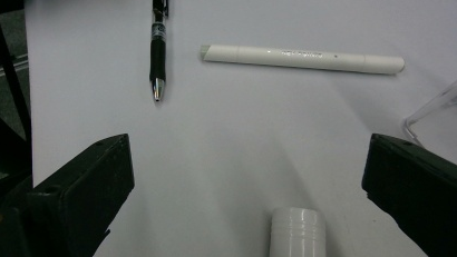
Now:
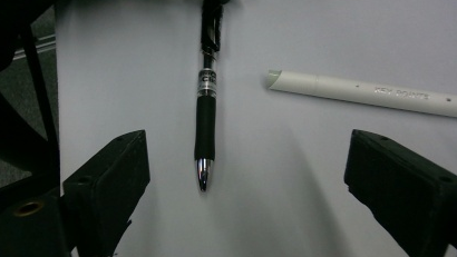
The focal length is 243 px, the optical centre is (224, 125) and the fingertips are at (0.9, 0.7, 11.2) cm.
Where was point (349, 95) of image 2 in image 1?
[264, 59]
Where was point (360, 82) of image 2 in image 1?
[271, 48]
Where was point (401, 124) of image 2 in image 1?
[306, 79]
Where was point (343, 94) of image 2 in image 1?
[259, 58]
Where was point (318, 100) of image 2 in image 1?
[241, 66]
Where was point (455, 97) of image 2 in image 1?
[340, 54]
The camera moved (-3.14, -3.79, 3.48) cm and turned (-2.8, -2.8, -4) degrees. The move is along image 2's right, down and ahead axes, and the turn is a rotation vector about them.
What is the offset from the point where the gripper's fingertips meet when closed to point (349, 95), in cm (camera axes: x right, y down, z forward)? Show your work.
Same point in image 1: (264, 59)
Lens distortion: small
Corrected for the turn = (264, 59) rotated by (2.8, 2.8, 4) degrees = (282, 49)
Parallax in x = 282 - 349 = -67 px
Pixels from centre = 282 - 224 = 58 px
Depth = (focal length * move right - pixels from centre * move ahead) / parallax = (243 * (-3.14) - 58 * 3.48) / (-67) = (-763.02 - 201.84) / (-67) = -964.86 / (-67) = 14.4 cm
Right of the camera = (x - centre x) * depth / focal length = (349 - 224) * 14.4 / 243 = 7.4 cm
Down from the camera = (y - centre y) * depth / focal length = (95 - 125) * 14.4 / 243 = -1.8 cm
From the fingertips = (right, down, depth) - fingertips = (7.4, -1.8, 14.4) - (0.9, 0.7, 11.2) = (6.5, -2.5, 3.2) cm
Between the fingers? no
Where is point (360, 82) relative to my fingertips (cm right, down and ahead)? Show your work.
Same point in image 1: (271, 48)
Lens distortion: small
Corrected for the turn = (271, 48) rotated by (2.8, 2.8, 4) degrees = (290, 38)
Parallax in x = 290 - 360 = -70 px
Pixels from centre = 290 - 224 = 66 px
Depth = (focal length * move right - pixels from centre * move ahead) / parallax = (243 * (-3.14) - 66 * 3.48) / (-70) = (-763.02 - 229.68) / (-70) = -992.7 / (-70) = 14.2 cm
Right of the camera = (x - centre x) * depth / focal length = (360 - 224) * 14.2 / 243 = 7.9 cm
Down from the camera = (y - centre y) * depth / focal length = (82 - 125) * 14.2 / 243 = -2.5 cm
From the fingertips = (right, down, depth) - fingertips = (7.9, -2.5, 14.2) - (0.9, 0.7, 11.2) = (7.0, -3.2, 3.0) cm
Between the fingers? no
